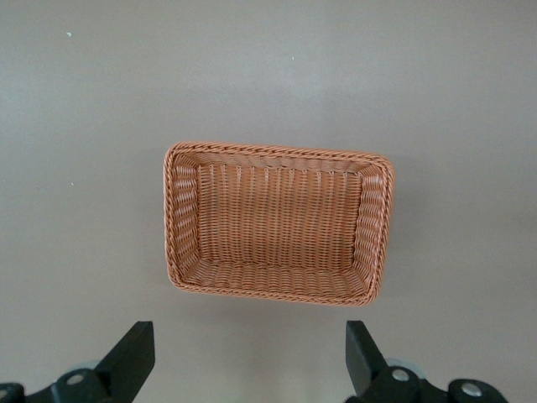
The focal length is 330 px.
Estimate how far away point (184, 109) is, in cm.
53.3
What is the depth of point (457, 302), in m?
0.569
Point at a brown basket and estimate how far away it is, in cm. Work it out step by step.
Pixel: (267, 222)
Edges: (165, 215), (387, 231)
Span in the image = √((387 - 165)² + (231 - 215)²) = 223 px
Physical span ≈ 34.3 cm
Depth = focal length · physical span / span in the image = 330 · 34.3 / 223 = 50.8 cm
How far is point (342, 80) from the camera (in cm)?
50.5
